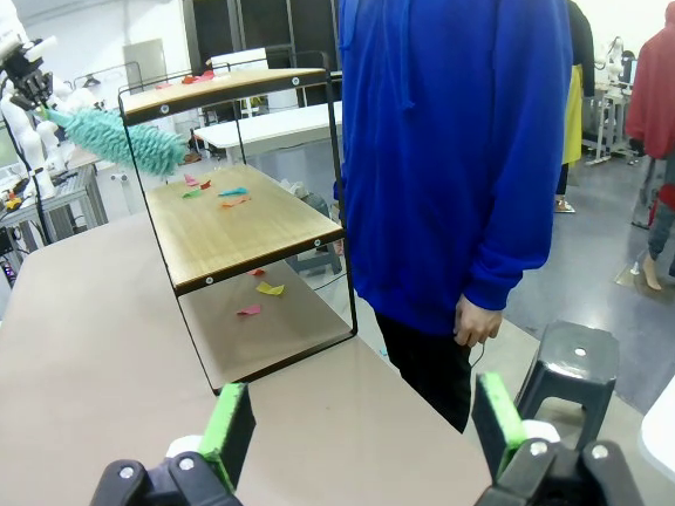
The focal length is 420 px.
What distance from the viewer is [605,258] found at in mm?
2110

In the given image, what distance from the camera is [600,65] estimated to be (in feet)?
11.985

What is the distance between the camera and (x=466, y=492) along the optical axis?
342mm

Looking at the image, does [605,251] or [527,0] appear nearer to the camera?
[527,0]

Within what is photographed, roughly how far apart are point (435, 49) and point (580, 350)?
96.0 centimetres

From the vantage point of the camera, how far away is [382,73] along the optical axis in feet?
1.985

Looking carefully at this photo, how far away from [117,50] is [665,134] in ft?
20.662

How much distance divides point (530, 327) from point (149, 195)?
161.4 cm

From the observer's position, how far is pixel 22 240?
6.479 ft

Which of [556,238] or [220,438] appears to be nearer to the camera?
[220,438]

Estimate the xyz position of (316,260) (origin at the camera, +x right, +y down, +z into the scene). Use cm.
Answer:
(-11.8, 4.3, 241.7)

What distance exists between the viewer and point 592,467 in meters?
0.077

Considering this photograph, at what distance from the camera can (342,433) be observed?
1.392ft

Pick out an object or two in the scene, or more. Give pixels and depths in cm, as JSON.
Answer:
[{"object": "blue hoodie", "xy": [462, 151], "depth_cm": 55.8}, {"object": "shelf", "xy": [232, 216], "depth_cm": 56.6}, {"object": "black stool", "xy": [572, 368], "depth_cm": 100.1}]

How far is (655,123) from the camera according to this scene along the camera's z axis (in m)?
1.475

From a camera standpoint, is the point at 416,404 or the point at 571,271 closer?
the point at 416,404

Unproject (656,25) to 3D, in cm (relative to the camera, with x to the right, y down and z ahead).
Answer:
(368.3, -270.0, 335.7)

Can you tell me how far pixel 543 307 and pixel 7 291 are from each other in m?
2.956
